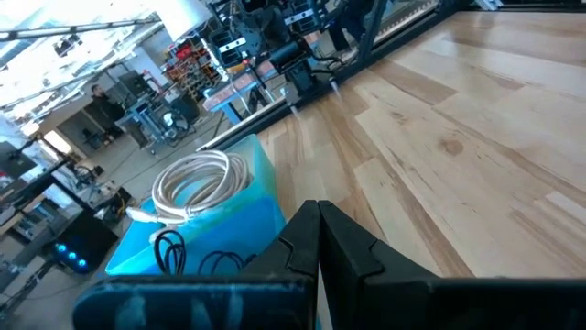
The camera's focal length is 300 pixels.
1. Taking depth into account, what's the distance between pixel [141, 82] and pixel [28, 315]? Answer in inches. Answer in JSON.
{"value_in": 129.2}
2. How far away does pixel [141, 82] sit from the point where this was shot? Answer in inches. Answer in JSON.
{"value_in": 180.5}
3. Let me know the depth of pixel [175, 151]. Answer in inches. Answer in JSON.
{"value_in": 181.8}
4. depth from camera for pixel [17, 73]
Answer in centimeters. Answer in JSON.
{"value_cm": 390.0}
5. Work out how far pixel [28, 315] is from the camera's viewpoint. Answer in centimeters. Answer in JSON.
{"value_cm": 271.9}
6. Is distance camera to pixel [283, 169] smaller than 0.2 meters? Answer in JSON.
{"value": false}
